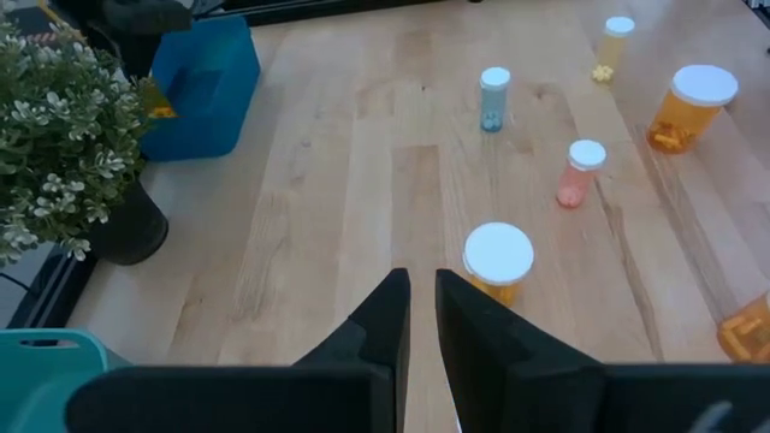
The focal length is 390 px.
To line up on the small white cap at <704, 84>, the camera view shows the gripper should go up.
For pointing at the small amber bottle at <744, 330>, the required shift in the wrist image is down.
For alignment with the small white cap at <704, 84>, the direction of travel is right.
